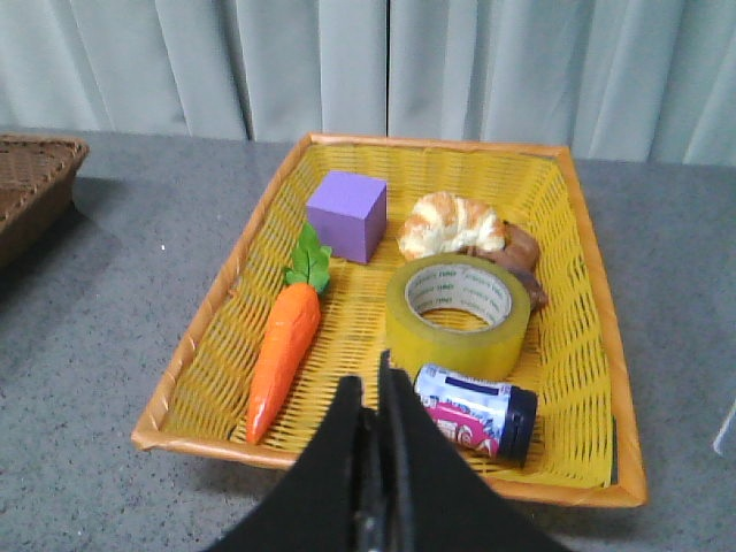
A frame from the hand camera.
The TCP must translate sideways to align with the croissant, by 76 mm right.
To bring the tool in line with the yellow basket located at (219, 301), nudge it left.
The lateral offset of the tape from the gripper fingertips is 75 mm right.
The tape lies ahead of the gripper tips, along the gripper axis, by 352 mm.
Relative to the jaws, the side-to-side position of the small can is 65 mm right.
The distance from the fingertips to the purple cube is 395 mm.
The lateral correction needed for the orange carrot is to the left.
